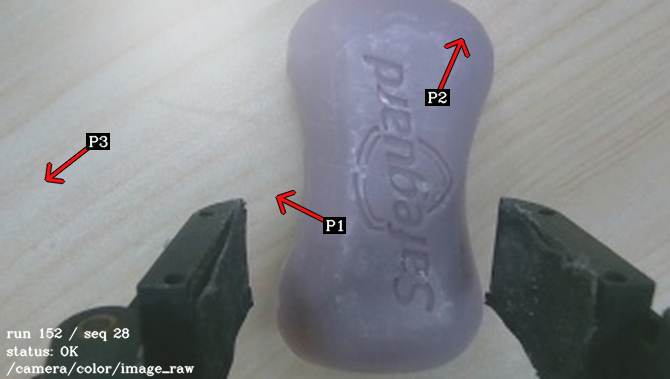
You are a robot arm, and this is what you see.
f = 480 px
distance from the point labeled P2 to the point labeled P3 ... 11.2 cm.
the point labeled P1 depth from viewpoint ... 13.5 cm.
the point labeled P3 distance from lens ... 12.8 cm.
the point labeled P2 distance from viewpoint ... 10.8 cm.
